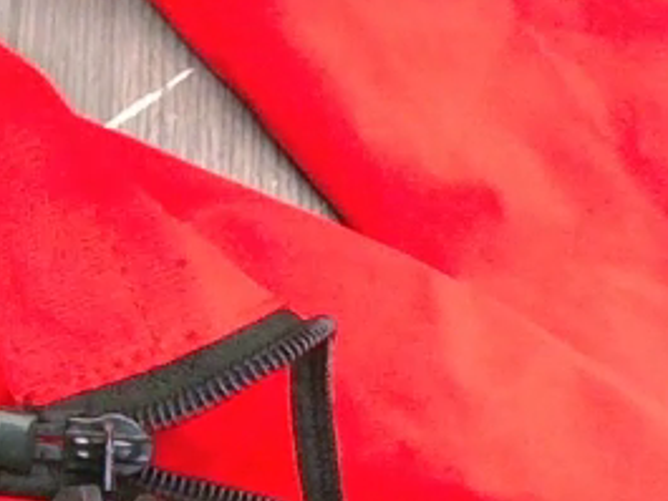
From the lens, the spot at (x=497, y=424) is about 24 centimetres away.
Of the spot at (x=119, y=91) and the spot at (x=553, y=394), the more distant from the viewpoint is the spot at (x=119, y=91).
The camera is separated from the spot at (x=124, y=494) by 14 centimetres.
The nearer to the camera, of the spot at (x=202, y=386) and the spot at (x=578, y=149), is the spot at (x=202, y=386).
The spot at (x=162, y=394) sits 15 centimetres from the camera.
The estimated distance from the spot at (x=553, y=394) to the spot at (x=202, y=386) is 11 centimetres.
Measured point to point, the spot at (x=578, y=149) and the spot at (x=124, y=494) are 23 centimetres apart.
